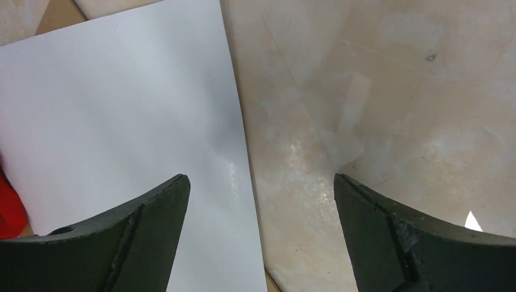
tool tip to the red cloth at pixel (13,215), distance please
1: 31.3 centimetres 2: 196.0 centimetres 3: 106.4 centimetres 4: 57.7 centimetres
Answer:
1
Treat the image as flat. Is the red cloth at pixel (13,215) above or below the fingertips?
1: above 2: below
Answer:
2
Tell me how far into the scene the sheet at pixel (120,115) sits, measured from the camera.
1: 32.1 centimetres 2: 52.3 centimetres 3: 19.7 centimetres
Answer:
3
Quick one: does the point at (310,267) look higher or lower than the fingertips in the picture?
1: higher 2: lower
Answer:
2
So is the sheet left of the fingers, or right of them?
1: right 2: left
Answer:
2
